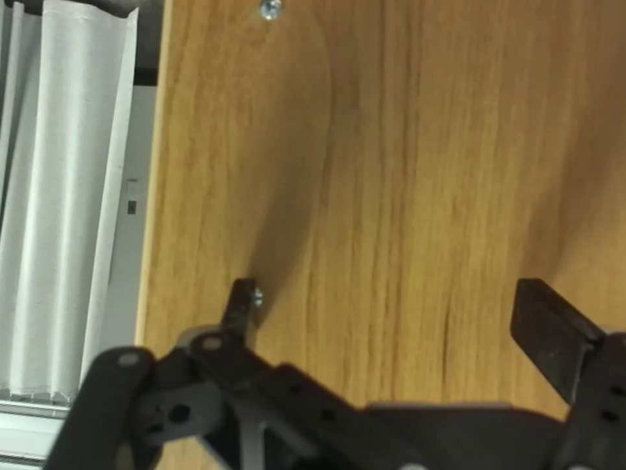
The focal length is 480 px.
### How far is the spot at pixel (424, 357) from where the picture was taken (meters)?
0.173 m

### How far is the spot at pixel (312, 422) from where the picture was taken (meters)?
0.083 m

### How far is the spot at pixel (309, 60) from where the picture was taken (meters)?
0.164 m

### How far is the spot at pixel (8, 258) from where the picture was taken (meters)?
2.048 m

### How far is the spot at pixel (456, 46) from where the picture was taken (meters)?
0.174 m

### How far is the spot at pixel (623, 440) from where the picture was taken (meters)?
0.080 m

